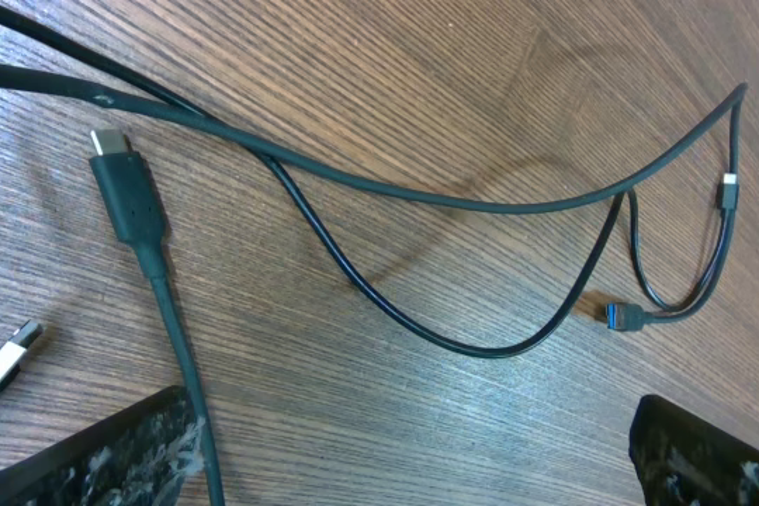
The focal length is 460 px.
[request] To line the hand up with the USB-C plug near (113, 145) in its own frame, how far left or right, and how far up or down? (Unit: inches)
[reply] It's 3.3 inches left and 1.8 inches up.
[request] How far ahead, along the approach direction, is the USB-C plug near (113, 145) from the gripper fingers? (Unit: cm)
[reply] Close to 5.3 centimeters.
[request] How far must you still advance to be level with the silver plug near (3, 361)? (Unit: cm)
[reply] I'd say 2.0 centimeters.
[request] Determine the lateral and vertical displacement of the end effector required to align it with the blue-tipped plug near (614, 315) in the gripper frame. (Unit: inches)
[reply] It's 3.9 inches right and 2.2 inches down.
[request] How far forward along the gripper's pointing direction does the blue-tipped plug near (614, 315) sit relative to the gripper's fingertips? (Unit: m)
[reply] Approx. 0.123 meters.
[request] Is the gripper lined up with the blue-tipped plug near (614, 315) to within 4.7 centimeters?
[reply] no
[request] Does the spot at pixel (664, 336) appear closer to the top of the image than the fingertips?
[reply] Yes.
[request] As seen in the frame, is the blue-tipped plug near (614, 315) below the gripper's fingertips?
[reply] No.
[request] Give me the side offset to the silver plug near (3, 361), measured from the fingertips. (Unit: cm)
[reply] I'd say 10.5 centimeters left.
